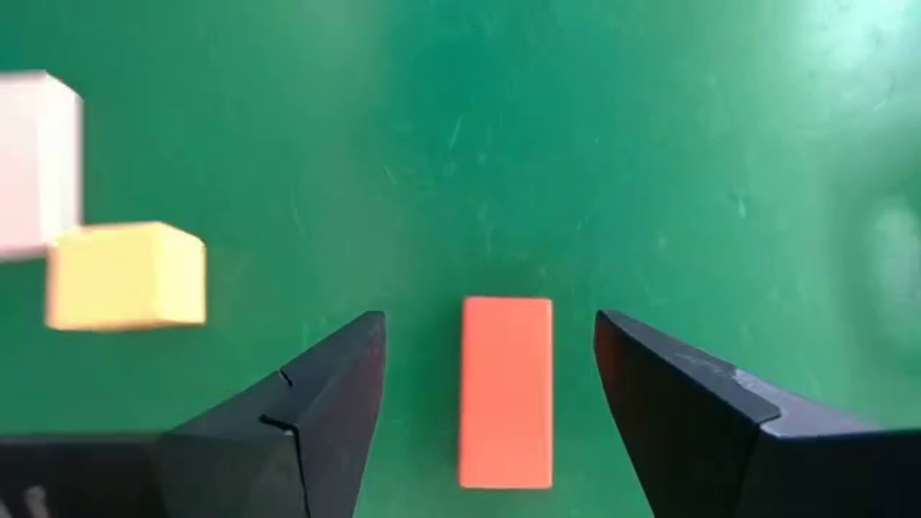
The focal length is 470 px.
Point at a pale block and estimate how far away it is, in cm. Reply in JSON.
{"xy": [35, 163], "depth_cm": 15.4}
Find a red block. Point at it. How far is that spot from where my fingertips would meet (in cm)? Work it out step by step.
Where the fingertips would meet: at (503, 332), depth ≈ 10.9 cm
Red block: at (507, 389), depth ≈ 15.0 cm
Ahead = object depth - fingertip depth = 15.0 - 10.9 = 4.1 cm
Right of the fingertips ≈ 0.5 cm
Down from the fingertips ≈ 2.5 cm
Straight-line distance = √(ahead² + right² + down²) = √(4.1² + 0.5² + 2.5²) = 4.8 cm
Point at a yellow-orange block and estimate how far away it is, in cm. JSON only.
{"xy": [125, 276], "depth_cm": 13.6}
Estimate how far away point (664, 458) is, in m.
0.078
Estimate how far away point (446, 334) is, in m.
0.168
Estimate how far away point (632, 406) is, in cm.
8.8
